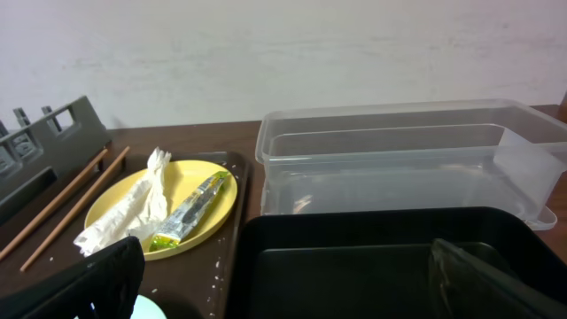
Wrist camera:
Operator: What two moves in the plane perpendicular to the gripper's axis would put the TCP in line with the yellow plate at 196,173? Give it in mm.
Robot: 126mm left / 123mm down
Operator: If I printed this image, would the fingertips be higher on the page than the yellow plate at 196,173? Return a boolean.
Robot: false
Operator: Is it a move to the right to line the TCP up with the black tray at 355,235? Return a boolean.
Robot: true
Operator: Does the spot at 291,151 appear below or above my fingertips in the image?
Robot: above
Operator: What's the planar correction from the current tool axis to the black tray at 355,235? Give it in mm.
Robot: 77mm right / 126mm down
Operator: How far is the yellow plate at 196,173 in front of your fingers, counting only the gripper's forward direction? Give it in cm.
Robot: 30.0cm
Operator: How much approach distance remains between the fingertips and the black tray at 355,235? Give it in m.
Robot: 0.167m
